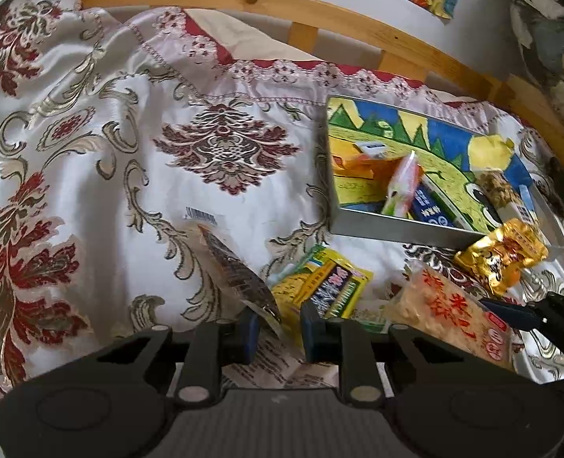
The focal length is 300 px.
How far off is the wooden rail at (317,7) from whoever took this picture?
40.7 cm
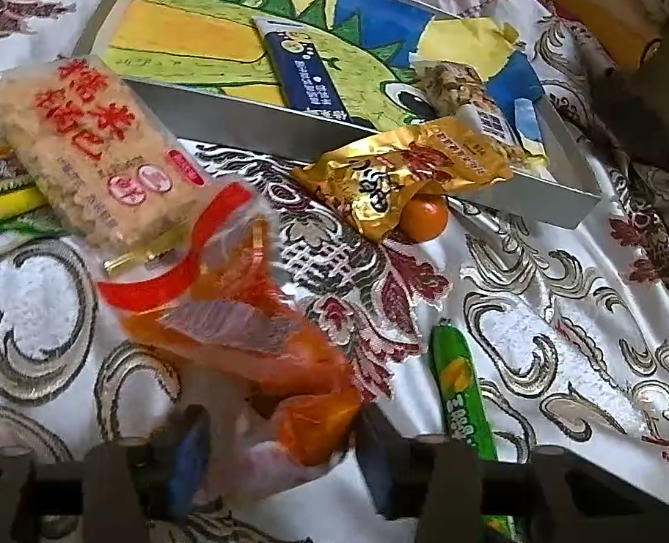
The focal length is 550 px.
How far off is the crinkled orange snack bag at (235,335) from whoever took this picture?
14.7 cm
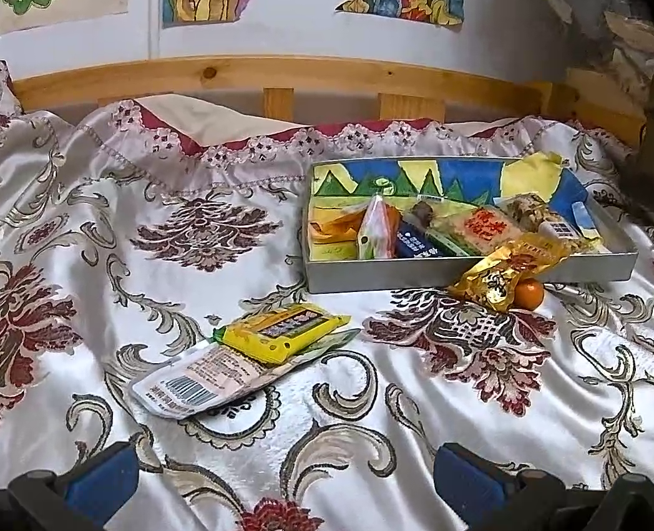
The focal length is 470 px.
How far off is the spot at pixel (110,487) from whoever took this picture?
10.1 cm
